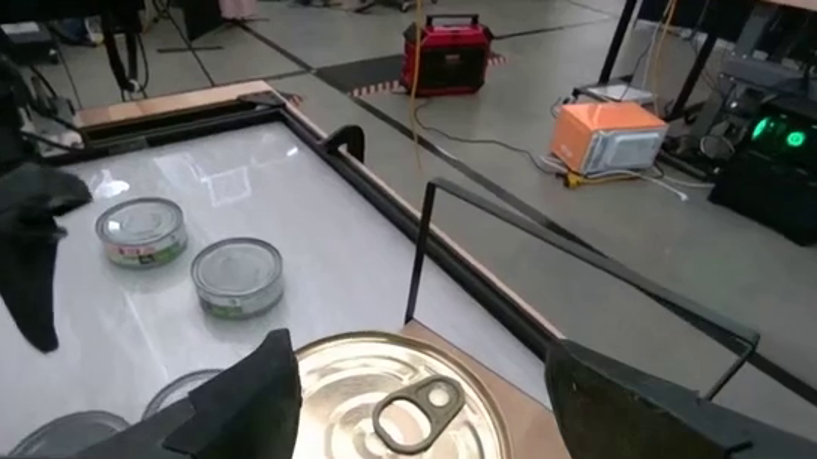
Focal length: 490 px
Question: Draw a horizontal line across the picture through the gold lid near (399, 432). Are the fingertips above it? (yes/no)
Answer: Yes

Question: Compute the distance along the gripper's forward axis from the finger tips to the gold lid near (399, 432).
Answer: 1.1 in

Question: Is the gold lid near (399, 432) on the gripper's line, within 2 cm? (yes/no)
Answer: No

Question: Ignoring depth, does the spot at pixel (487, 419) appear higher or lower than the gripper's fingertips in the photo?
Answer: Lower

